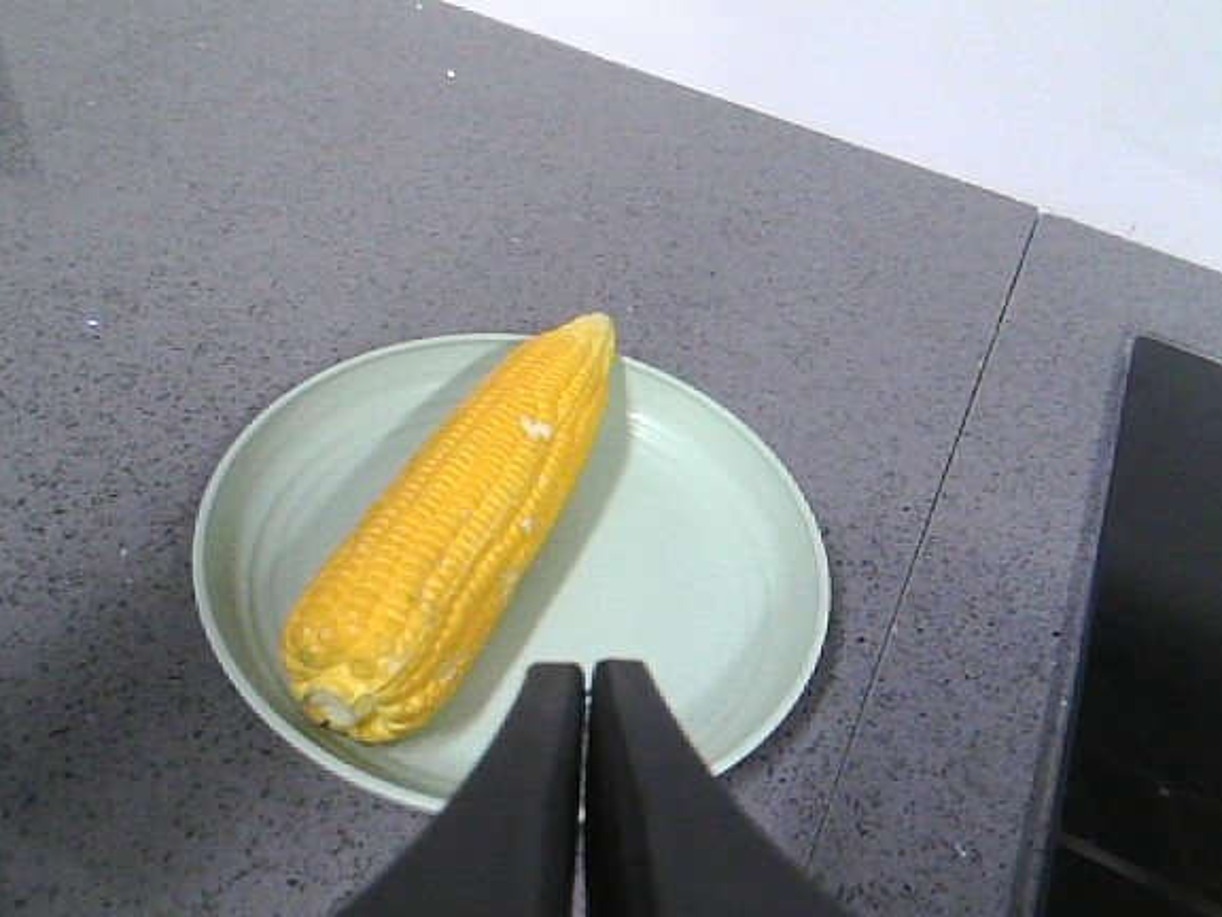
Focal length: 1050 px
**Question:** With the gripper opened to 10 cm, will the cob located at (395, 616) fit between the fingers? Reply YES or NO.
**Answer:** YES.

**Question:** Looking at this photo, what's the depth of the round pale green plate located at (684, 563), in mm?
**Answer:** ~354 mm.

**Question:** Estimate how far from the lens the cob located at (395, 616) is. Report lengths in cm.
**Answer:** ~27.5 cm.

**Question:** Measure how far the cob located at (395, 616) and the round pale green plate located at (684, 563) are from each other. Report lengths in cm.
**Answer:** ~11.4 cm.

